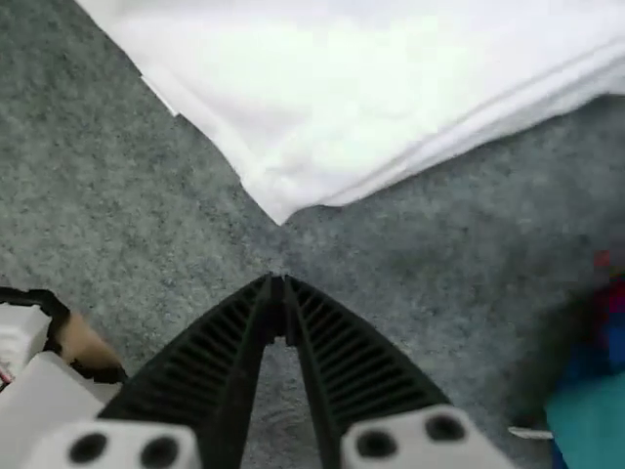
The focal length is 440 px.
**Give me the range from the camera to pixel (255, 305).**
About 11.8 centimeters

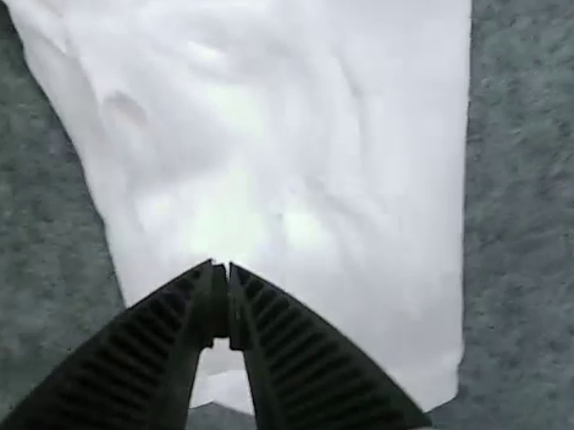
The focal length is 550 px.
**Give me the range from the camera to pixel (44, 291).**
About 20.1 centimeters

